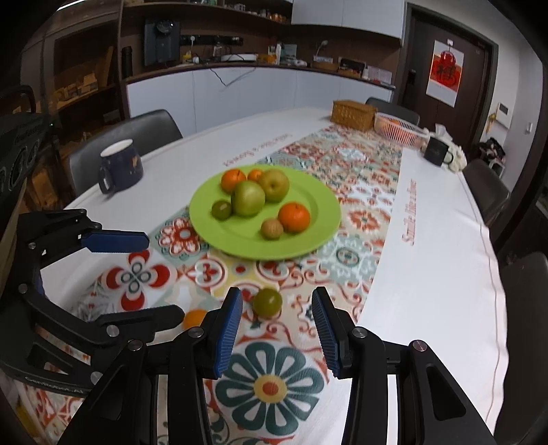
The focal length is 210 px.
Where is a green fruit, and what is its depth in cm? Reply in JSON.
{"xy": [267, 302], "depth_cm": 18.8}
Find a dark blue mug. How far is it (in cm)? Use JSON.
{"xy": [120, 170], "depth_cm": 31.6}
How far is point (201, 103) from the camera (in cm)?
100.3
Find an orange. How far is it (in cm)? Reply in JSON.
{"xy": [294, 215], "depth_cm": 26.0}
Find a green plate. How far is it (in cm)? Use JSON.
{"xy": [238, 237], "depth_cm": 25.9}
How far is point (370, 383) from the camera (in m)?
0.049
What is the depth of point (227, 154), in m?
0.461
